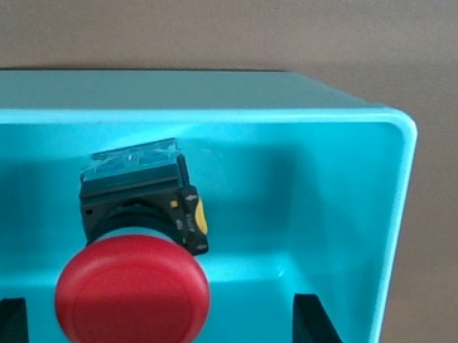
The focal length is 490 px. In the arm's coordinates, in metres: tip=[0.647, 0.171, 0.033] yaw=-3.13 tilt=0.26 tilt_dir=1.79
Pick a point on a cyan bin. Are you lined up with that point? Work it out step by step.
Cyan bin: at (393, 197)
Where the gripper would land: (162, 240)
Error right in the image ≈ 0.061 m
Error up in the image ≈ 0.053 m
Image right, in the arm's axes = (cos(yaw), sin(yaw)) = (cos(-3.13), sin(-3.13)) = (-1.000, -0.012)
Image up, in the arm's axes = (-sin(yaw), cos(yaw)) = (0.012, -1.000)
Move = error right × image right + error up × image up = 0.061 × (-1.000, -0.012) + 0.053 × (0.012, -1.000) = (-0.060, -0.054) m
New position = tip + move = (0.647, 0.171) + (-0.060, -0.054) = (0.587, 0.117) m
Distance to move = √((-0.060)² + (-0.054)²) = 0.081 m
Lined up (within 0.02 m)? 0.081 ≥ 0.02, so no
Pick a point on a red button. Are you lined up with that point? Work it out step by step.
Red button: at (133, 298)
Where the gripper would land: (162, 240)
Error right in the image ≈ -0.006 m
Error up in the image ≈ 0.035 m (measured in the arm's xy plane; from this camera angle, the point appears below the landing spot)
Image right, in the arm's axes = (cos(yaw), sin(yaw)) = (cos(-3.13), sin(-3.13)) = (-1.000, -0.012)
Image up, in the arm's axes = (-sin(yaw), cos(yaw)) = (0.012, -1.000)
Move = error right × image right + error up × image up = -0.006 × (-1.000, -0.012) + 0.035 × (0.012, -1.000) = (0.006, -0.035) m
New position = tip + move = (0.647, 0.171) + (0.006, -0.035) = (0.653, 0.136) m
Distance to move = √(0.006² + (-0.035)²) = 0.036 m
Lined up (within 0.02 m)? 0.036 ≥ 0.02, so no
